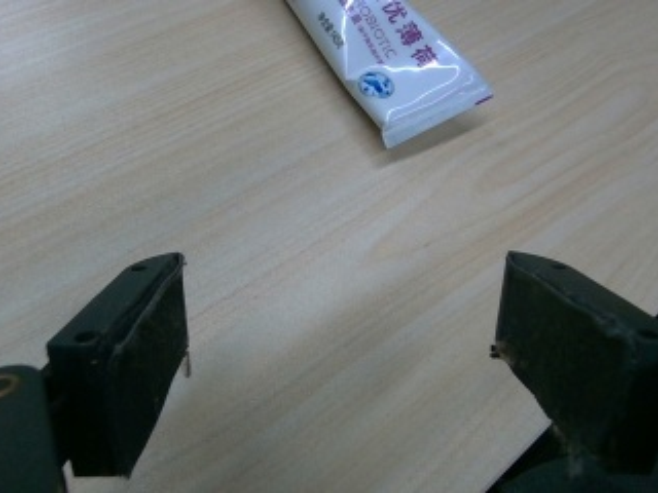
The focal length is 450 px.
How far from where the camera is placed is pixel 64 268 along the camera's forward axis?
0.122m

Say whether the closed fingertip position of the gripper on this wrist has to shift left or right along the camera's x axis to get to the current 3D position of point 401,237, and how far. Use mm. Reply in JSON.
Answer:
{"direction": "right", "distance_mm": 19}

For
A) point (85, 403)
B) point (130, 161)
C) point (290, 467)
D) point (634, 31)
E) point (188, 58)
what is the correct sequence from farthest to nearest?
point (634, 31) → point (188, 58) → point (130, 161) → point (290, 467) → point (85, 403)

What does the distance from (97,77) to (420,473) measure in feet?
0.536

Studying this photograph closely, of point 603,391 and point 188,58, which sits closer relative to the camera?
point 603,391

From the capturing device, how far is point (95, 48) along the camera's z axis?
0.160 m

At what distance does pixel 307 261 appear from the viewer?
136 millimetres

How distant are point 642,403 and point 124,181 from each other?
0.451 ft

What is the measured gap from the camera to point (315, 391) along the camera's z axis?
0.119m

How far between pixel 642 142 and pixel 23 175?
0.224 meters

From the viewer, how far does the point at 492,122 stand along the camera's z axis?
0.570ft

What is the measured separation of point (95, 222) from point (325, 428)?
89mm

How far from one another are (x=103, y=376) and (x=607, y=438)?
0.073m

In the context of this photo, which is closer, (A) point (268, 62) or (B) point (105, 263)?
(B) point (105, 263)

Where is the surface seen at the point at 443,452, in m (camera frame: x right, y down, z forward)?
(0.030, 0.054, 0.118)

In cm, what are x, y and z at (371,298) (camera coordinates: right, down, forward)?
(1.2, 1.6, 13.3)

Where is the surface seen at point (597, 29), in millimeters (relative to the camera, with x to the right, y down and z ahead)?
(123, -100, 210)

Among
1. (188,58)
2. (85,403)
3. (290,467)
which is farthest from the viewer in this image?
(188,58)

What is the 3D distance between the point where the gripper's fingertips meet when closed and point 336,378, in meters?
0.030

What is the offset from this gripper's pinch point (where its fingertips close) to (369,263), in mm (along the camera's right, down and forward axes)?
(8, -2, 25)

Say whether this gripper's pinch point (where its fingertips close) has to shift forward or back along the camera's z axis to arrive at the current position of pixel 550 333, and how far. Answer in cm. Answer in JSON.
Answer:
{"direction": "back", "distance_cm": 3.4}

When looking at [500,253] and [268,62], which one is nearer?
[500,253]

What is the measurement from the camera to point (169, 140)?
0.147 metres

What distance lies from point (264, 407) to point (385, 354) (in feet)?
0.120

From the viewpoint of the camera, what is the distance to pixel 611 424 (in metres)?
0.067

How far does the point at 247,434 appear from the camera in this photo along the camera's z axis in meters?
0.112

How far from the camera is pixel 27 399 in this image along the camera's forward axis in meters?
0.055
